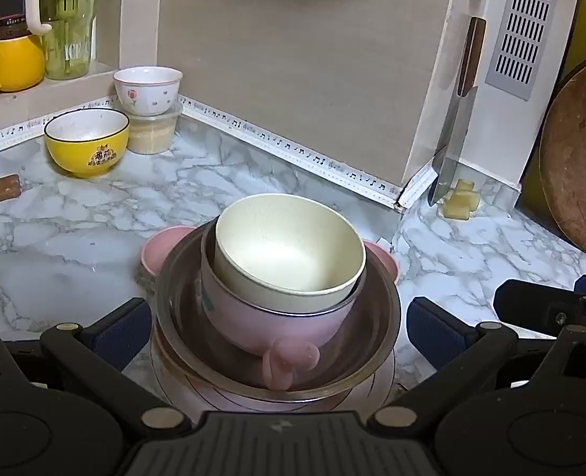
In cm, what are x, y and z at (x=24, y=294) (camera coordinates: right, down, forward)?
(-28.2, 6.5, 34.8)

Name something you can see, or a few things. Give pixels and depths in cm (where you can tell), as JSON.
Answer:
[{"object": "cream bowl", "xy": [287, 247], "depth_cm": 34.8}, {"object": "white bowl", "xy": [146, 88], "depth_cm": 53.4}, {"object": "cleaver", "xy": [457, 133], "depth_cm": 57.6}, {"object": "steel bowl", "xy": [370, 330], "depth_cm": 30.5}, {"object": "yellow bowl", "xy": [86, 141]}, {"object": "green jug", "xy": [66, 6], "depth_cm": 46.6}]

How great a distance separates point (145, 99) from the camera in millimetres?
547

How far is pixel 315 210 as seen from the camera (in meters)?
0.337

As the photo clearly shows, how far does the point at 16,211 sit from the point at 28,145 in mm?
127

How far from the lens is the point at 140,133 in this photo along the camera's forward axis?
594mm

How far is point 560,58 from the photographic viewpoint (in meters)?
0.482

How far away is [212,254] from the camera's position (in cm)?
29.4

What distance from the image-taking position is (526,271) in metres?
0.521

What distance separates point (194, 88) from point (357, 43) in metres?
0.313

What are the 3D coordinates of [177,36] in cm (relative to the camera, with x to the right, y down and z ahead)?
(-19.8, -34.3, 59.8)

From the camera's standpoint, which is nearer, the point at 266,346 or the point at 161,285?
the point at 266,346

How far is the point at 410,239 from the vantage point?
1.779 feet

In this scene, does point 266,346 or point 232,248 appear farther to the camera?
point 232,248

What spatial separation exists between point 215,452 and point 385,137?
46.7 cm

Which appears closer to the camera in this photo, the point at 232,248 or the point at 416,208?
the point at 232,248

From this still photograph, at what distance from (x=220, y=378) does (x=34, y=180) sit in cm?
46.3

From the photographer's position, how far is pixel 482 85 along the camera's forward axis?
0.582 m
